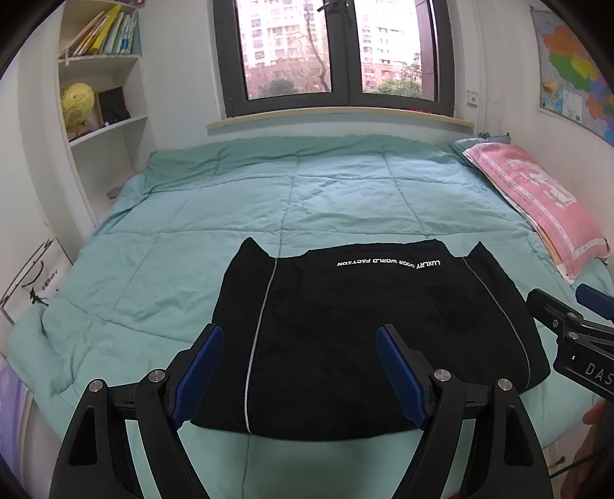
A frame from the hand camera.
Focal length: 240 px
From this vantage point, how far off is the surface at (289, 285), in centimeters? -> 34 cm.
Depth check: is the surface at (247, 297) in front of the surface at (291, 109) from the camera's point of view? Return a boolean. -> True
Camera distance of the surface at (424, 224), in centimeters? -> 54 cm.
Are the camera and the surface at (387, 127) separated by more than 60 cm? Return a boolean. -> True
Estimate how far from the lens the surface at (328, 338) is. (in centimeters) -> 26 cm.
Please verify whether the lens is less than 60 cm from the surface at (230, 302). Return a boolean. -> True
